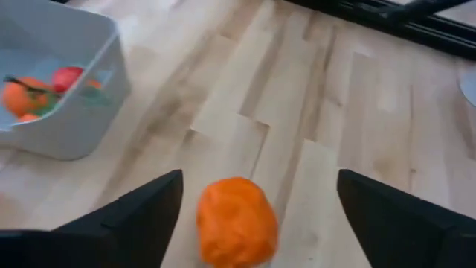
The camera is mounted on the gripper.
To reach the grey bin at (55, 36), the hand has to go left.
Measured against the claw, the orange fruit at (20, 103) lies left.
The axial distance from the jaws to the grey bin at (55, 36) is 8.0 in.
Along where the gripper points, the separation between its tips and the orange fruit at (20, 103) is 5.2 in.
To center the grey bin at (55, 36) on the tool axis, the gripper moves 8.9 in to the left and 2.7 in up.
